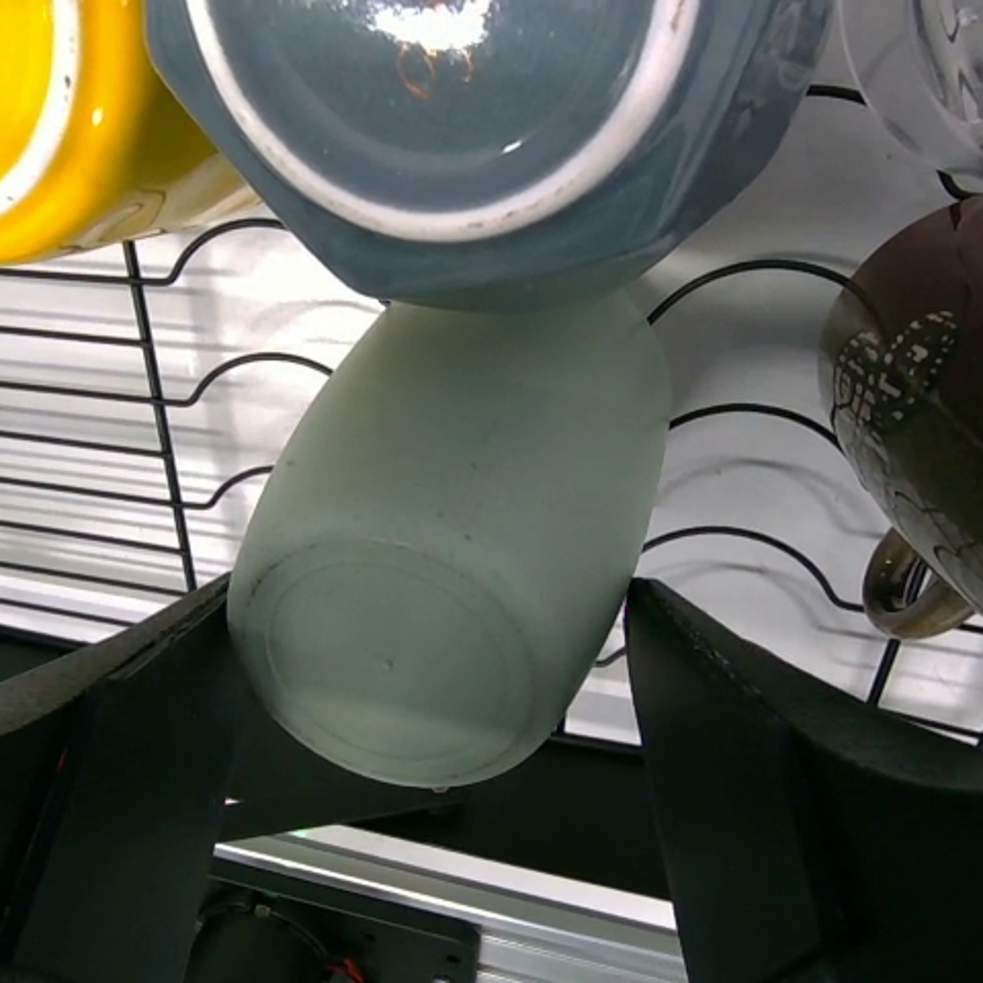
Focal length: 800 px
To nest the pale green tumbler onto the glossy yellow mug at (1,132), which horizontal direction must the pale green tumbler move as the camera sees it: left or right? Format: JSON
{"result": "left"}
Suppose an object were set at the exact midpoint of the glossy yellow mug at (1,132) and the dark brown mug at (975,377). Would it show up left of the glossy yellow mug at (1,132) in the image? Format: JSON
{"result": "no"}
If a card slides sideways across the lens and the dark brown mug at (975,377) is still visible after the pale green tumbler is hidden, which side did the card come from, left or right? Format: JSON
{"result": "left"}
